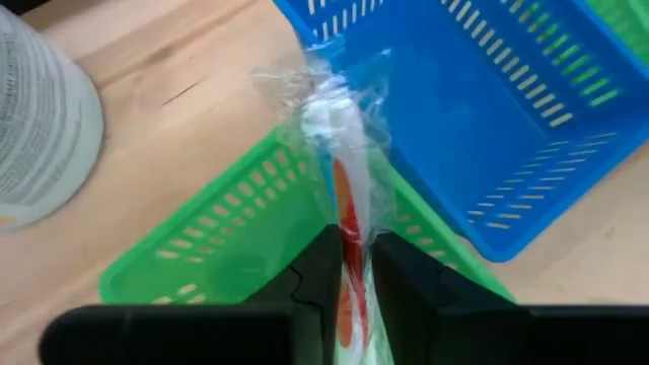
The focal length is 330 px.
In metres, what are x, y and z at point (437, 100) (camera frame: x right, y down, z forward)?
(0.065, -0.050, 0.194)

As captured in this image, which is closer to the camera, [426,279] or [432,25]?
[426,279]

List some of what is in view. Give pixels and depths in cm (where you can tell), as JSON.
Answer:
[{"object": "clear wrapper", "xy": [340, 152]}, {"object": "handle", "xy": [348, 228], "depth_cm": 10.0}, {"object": "green bin", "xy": [228, 238], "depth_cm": 17.1}]

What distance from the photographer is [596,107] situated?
6.41 inches

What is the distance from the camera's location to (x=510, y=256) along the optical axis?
12.6 centimetres

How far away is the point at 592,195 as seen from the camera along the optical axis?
0.631 ft

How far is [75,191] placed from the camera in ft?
0.570

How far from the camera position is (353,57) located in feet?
0.640

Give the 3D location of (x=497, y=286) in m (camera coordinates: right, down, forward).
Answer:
(0.065, 0.038, 0.125)

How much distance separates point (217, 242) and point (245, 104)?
3.16 inches

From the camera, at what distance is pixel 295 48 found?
0.650 feet

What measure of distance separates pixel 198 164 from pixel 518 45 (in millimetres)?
189

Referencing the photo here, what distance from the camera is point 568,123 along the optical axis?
0.587ft

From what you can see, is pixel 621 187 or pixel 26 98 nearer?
pixel 26 98

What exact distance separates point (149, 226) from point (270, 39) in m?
0.129

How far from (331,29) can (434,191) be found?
0.114 meters

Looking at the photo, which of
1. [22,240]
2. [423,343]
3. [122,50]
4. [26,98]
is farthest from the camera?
[122,50]

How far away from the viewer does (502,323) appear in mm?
38
